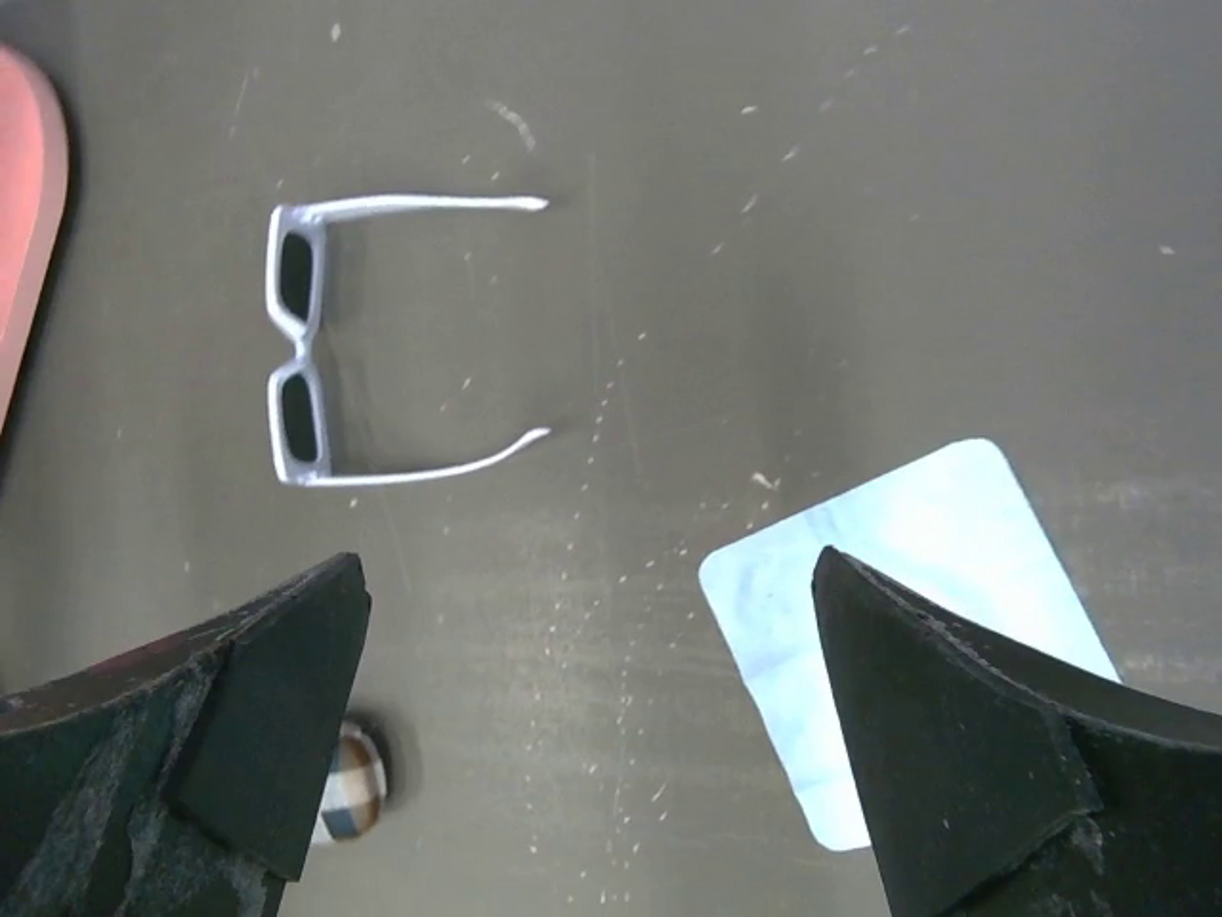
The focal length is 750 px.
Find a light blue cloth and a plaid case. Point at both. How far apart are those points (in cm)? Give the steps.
Light blue cloth: pixel (948, 524), depth ≈ 30.1 cm
Plaid case: pixel (354, 793), depth ≈ 38.2 cm
Gap across the image ≈ 30.5 cm
Depth gap = 38.2 - 30.1 = 8.1 cm
Total distance = sqrt(gap across the image^2 + depth gap^2) = sqrt(30.5^2 + 8.1^2) = 31.6 cm
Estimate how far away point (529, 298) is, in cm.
37.4
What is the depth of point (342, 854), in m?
0.426
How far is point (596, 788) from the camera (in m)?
0.363
